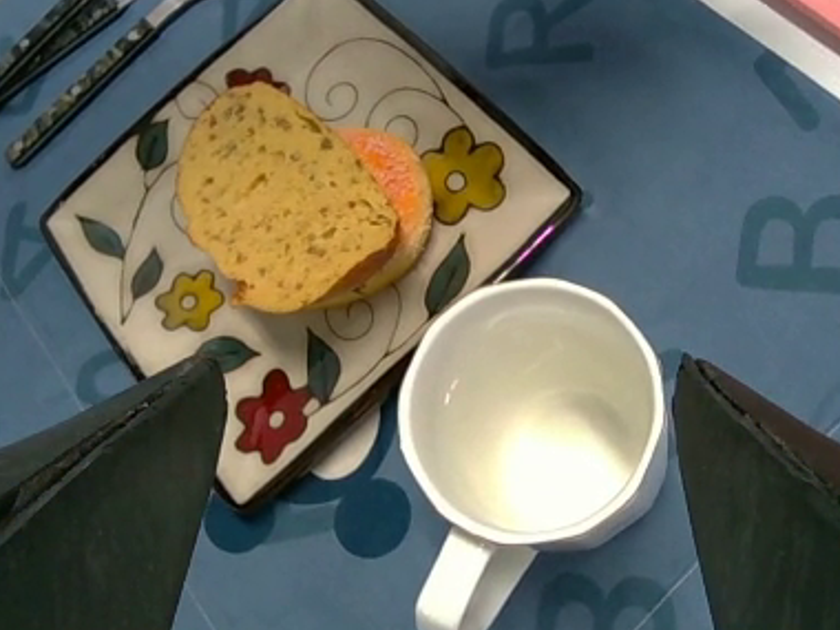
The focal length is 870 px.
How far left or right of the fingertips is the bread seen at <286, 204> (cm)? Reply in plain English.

That's 7.9 cm to the left.

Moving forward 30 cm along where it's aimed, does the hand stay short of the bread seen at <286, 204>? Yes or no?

no

